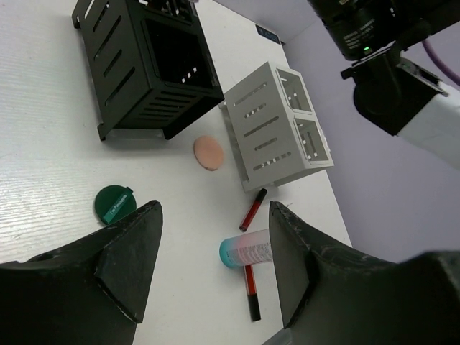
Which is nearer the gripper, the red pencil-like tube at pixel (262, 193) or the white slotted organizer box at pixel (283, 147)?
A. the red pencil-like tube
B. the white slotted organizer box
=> B.
